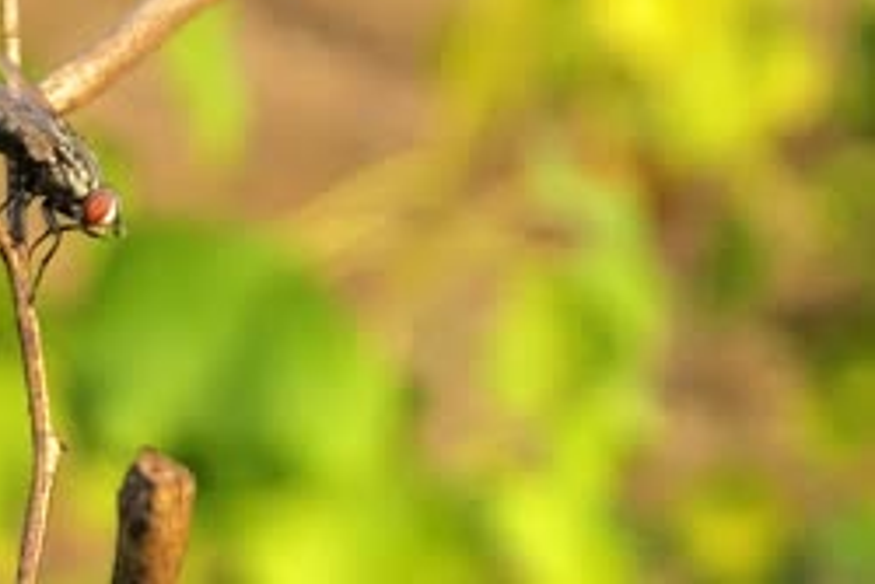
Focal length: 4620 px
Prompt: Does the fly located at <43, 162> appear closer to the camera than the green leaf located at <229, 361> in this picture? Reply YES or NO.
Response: YES.

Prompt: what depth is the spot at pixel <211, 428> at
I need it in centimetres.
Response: 48.2 cm.

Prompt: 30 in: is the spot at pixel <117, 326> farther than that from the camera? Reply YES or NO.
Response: NO.

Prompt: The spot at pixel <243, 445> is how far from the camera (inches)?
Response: 19.0 in.

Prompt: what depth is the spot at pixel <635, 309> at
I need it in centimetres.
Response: 55.5 cm.

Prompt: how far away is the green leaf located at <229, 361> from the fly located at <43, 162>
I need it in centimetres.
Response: 30.9 cm.

